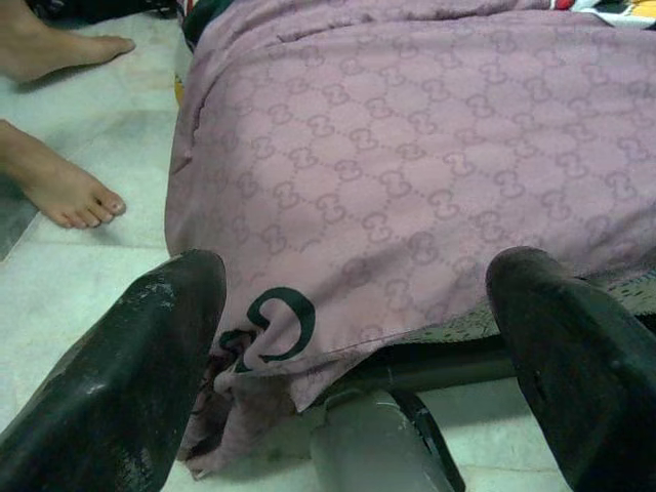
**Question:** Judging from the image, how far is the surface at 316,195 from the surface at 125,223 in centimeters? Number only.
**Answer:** 62

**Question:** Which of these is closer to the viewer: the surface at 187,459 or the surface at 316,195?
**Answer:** surface at 316,195

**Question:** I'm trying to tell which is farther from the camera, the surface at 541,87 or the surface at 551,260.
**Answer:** surface at 541,87

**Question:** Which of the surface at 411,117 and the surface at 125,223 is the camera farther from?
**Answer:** surface at 125,223

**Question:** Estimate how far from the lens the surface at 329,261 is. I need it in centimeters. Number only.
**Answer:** 20

